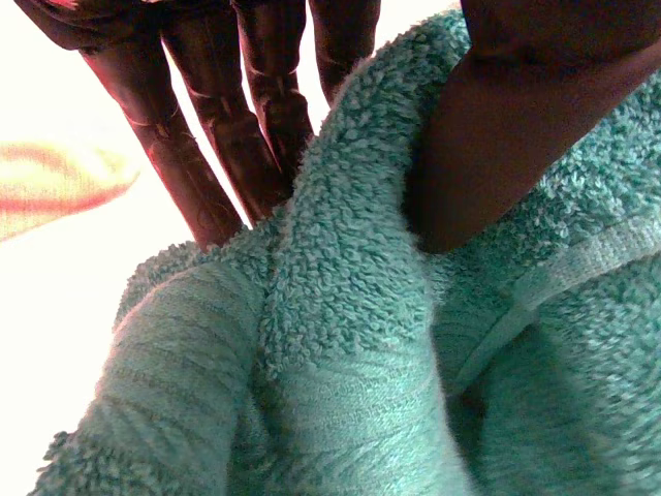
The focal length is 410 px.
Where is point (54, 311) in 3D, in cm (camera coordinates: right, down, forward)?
(-14.6, 3.2, 21.2)

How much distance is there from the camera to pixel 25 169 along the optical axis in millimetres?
264

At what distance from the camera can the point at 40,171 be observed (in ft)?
0.881

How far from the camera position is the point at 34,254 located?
0.816 ft

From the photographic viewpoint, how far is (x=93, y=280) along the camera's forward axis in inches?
9.02

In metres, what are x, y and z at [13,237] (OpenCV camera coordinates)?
(-0.208, -0.009, 0.263)

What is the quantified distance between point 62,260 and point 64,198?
57 millimetres

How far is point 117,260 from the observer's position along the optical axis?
24.3 centimetres

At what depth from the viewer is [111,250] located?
0.250 meters

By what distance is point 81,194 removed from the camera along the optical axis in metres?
0.281

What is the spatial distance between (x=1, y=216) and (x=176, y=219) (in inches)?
4.21

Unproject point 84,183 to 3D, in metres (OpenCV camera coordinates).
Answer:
(-0.173, -0.048, 0.282)

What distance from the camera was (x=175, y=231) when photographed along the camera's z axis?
26.3 cm

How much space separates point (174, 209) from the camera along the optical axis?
28.4 cm

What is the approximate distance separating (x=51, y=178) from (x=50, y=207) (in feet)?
0.064
